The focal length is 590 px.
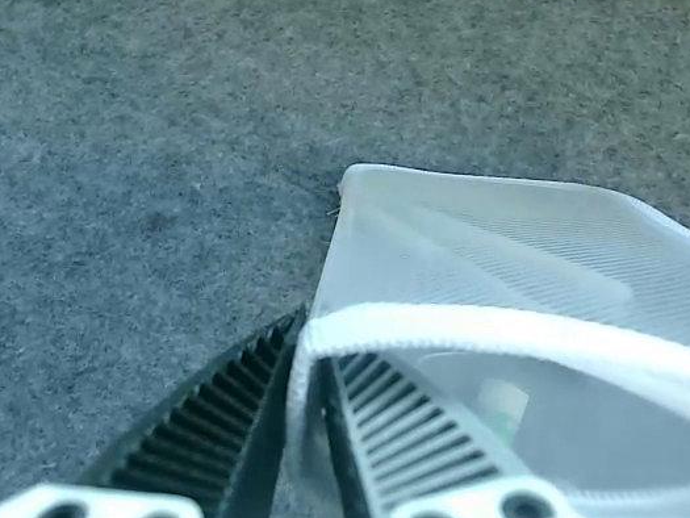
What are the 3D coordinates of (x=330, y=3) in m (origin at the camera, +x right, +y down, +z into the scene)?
(-0.008, -0.149, 0.342)

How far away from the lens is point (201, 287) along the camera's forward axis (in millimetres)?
278

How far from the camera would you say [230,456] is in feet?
0.307

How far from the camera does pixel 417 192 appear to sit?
289 mm

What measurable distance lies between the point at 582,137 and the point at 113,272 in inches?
9.60

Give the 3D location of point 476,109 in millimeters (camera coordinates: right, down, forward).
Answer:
(69, -79, 314)

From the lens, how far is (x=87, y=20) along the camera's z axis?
1.104ft

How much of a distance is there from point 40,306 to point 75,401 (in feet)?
0.161

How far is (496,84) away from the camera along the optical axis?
32.0 cm

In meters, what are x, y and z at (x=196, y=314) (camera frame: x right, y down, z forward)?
(-0.069, 0.026, 0.273)

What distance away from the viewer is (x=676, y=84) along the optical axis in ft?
1.051

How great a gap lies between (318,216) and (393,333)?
0.181 metres

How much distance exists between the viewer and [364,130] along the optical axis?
1.016ft

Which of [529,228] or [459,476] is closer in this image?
[459,476]

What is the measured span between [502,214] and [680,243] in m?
0.079

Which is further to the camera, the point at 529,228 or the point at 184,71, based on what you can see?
the point at 184,71

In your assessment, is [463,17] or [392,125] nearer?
[392,125]

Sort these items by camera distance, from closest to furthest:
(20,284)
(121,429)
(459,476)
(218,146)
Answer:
(459,476) < (121,429) < (20,284) < (218,146)

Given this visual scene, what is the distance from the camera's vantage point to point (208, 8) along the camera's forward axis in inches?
13.39

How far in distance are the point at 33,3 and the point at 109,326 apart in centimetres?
20.9

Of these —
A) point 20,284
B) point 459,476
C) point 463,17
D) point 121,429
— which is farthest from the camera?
point 463,17

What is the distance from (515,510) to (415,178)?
23.1cm

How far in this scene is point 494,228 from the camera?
27.4 cm
